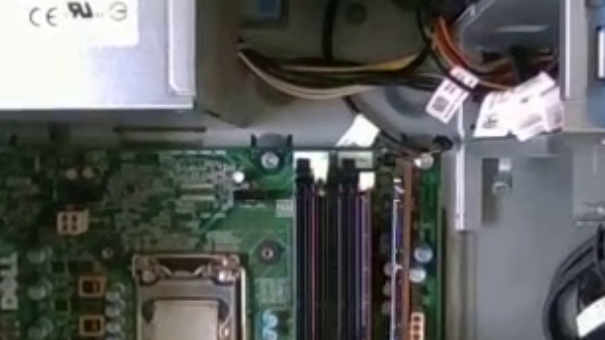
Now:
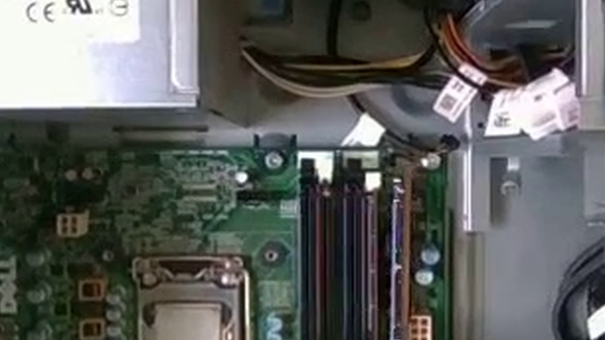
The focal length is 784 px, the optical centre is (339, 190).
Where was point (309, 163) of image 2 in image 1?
[304, 162]
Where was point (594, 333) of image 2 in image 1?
[583, 330]
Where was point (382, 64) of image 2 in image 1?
[377, 66]
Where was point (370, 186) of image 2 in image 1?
[364, 186]
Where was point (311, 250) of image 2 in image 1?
[306, 248]
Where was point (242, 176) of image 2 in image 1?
[239, 176]
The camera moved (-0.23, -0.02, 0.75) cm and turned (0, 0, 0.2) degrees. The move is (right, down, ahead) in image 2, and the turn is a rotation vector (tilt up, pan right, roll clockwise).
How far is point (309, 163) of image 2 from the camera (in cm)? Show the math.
Same point in image 1: (304, 162)
Lens distortion: small
With the camera's turn undone = (304, 162) rotated by (0, 0, -0.2) degrees = (304, 162)
Shift in x = 304 - 309 = -5 px, too small to triangulate
Depth by eye ≈ 35.2 cm
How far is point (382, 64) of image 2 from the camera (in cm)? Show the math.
Same point in image 1: (377, 66)
Lens distortion: small
With the camera's turn undone = (377, 66) rotated by (0, 0, -0.2) degrees = (377, 66)
Shift in x = 377 - 382 = -5 px, too small to triangulate
Depth by eye ≈ 35.9 cm
